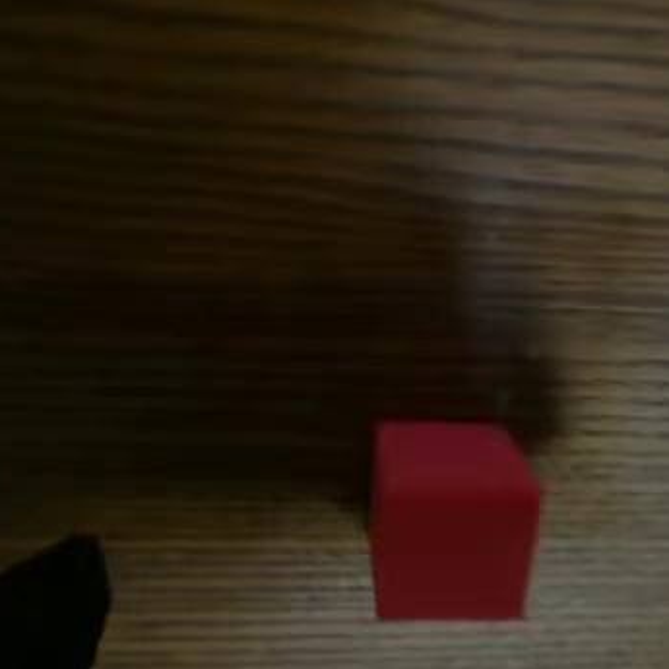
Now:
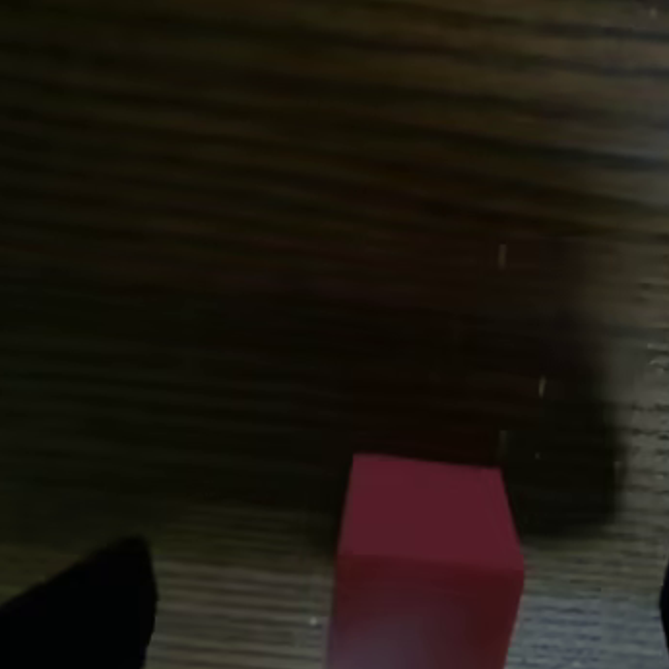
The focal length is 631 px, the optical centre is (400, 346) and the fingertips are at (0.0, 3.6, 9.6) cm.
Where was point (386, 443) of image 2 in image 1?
[395, 410]
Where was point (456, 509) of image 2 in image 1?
[473, 453]
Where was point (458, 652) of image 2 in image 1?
[491, 569]
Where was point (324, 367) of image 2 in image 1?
[343, 345]
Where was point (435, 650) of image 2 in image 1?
[473, 570]
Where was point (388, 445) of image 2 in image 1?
[397, 411]
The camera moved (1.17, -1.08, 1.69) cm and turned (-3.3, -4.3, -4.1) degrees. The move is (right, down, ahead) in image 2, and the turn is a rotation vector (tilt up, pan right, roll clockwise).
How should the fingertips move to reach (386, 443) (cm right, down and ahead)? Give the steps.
In image 1: (395, 410)
Lens distortion: small
Without the rotation = (395, 410) rotated by (3.3, 4.3, 4.1) degrees = (439, 375)
Disparity in y = 375 − 443 = -68 px
Pixels from centre = 375 − 346 = 29 px
Depth = (focal length × move down − pixels from centre × move ahead) ÷ disparity = (631 × (-1.08) − 29 × 1.69) ÷ (-68) = (-681.48 − 49.01) ÷ (-68) = -730.49 ÷ (-68) = 10.7 cm
Right of the camera = (x − centre x) × depth ÷ focal length = (386 − 400) × 10.7 ÷ 631 = -0.2 cm
Down from the camera = (y − centre y) × depth ÷ focal length = (443 − 346) × 10.7 ÷ 631 = 1.6 cm
Offset = (right, down, depth) − fingertips = (-0.2, 1.6, 10.7) − (0.0, 3.6, 9.6) = (-0.2, -2.0, 1.1) cm
Would the fingertips close on that exact spot? no
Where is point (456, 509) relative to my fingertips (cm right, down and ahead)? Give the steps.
In image 1: (473, 453)
Lens distortion: small
Without the rotation = (473, 453) rotated by (3.3, 4.3, 4.1) degrees = (514, 424)
Disparity in y = 424 − 509 = -85 px
Pixels from centre = 424 − 346 = 78 px
Depth = (focal length × move down − pixels from centre × move ahead) ÷ disparity = (631 × (-1.08) − 78 × 1.69) ÷ (-85) = (-681.48 − 131.82) ÷ (-85) = -813.3 ÷ (-85) = 9.6 cm
Right of the camera = (x − centre x) × depth ÷ focal length = (456 − 400) × 9.6 ÷ 631 = 0.9 cm
Down from the camera = (y − centre y) × depth ÷ focal length = (509 − 346) × 9.6 ÷ 631 = 2.5 cm
Offset = (right, down, depth) − fingertips = (0.9, 2.5, 9.6) − (0.0, 3.6, 9.6) = (0.9, -1.1, 0.0) cm
Would the fingertips close on that exact spot? maybe
